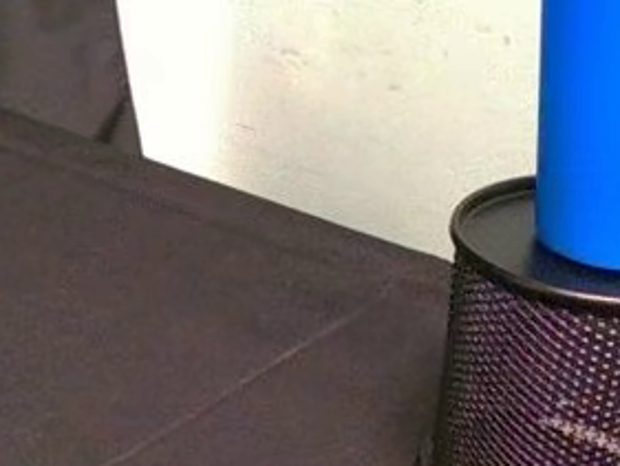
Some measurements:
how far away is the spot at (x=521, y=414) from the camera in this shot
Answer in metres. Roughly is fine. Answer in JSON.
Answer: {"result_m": 0.25}
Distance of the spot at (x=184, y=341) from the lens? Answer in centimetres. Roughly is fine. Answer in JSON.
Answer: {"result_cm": 38}
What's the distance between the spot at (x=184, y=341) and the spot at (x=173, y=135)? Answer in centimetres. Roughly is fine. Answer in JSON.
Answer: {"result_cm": 68}
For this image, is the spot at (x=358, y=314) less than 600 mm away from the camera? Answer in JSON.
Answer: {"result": true}
